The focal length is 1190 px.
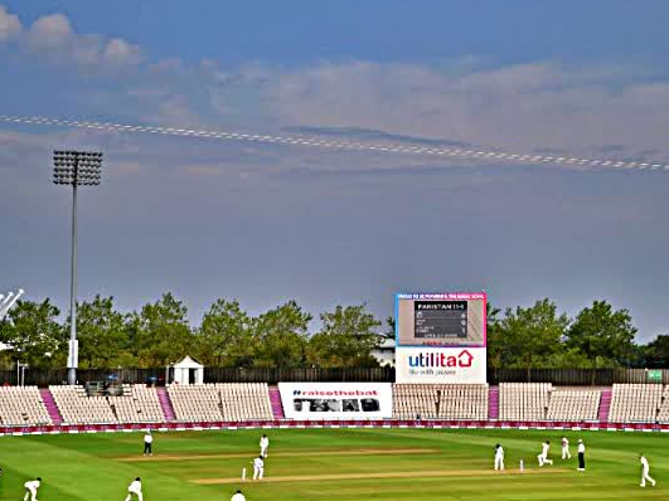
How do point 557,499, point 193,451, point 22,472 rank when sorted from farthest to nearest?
1. point 193,451
2. point 22,472
3. point 557,499

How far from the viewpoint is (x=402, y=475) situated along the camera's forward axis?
5503 cm

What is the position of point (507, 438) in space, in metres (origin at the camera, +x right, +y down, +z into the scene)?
(11.39, 12.44, 78.38)

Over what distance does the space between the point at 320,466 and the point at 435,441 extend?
732 inches

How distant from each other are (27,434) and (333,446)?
22040mm

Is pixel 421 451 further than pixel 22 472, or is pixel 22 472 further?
pixel 421 451

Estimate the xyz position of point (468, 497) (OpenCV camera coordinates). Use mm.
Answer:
(5246, 9730, 46697)

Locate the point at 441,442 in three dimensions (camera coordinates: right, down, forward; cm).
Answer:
(679, 1219, 7543)

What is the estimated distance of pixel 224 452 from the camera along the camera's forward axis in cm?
6724

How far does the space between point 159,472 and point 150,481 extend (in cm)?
377

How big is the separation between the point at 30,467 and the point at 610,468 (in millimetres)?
28199

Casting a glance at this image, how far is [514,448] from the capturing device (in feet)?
229

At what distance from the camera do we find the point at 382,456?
214ft

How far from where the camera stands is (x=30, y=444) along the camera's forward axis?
72078mm

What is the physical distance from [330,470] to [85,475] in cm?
1151

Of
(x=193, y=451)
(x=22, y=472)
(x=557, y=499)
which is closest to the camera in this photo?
(x=557, y=499)

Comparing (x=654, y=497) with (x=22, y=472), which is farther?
(x=22, y=472)

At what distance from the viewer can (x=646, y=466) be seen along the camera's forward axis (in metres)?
50.2

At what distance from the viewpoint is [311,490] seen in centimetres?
4919

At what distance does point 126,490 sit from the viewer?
49418 mm

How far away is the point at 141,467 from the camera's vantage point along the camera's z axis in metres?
59.0

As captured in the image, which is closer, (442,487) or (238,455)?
(442,487)

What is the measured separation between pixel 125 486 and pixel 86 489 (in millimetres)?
1781
